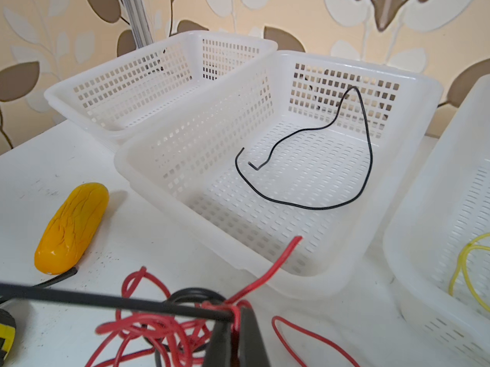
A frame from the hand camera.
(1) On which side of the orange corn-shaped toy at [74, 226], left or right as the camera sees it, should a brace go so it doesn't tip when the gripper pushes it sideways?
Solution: Left
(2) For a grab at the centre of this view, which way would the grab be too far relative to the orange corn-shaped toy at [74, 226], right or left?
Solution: Right
